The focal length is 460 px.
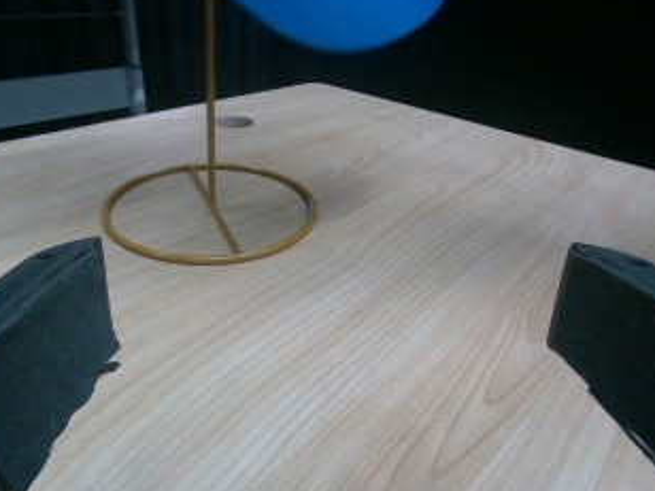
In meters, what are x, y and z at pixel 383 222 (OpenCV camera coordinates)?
(0.042, -0.018, 0.358)

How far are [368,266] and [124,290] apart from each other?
0.151 metres

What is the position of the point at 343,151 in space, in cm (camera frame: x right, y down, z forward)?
(1.6, -9.8, 48.5)

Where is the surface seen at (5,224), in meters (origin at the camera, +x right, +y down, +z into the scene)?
(-0.225, -0.015, 0.302)

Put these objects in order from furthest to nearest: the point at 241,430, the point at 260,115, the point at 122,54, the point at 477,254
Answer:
1. the point at 122,54
2. the point at 260,115
3. the point at 477,254
4. the point at 241,430

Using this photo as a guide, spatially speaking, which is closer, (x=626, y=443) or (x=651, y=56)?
(x=626, y=443)

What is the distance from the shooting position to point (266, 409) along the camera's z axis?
0.654ft

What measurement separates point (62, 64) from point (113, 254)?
6.171 feet

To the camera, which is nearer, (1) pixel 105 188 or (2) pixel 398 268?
(2) pixel 398 268

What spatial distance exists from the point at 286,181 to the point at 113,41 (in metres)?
1.908

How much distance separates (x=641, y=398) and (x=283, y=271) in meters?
0.225

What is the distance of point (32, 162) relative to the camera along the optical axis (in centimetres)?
39.5

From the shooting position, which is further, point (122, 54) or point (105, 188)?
point (122, 54)

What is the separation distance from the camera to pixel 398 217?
367 mm

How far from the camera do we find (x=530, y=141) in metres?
0.575

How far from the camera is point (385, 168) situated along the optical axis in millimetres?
453

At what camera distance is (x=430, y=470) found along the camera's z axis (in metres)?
0.184

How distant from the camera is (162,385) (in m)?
0.203

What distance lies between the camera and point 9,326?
0.190 feet

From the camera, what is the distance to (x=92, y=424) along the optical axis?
0.596 ft

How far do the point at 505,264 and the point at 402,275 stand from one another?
0.075 metres

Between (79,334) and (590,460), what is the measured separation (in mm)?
205

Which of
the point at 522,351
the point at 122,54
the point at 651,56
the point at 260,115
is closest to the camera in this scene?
the point at 522,351
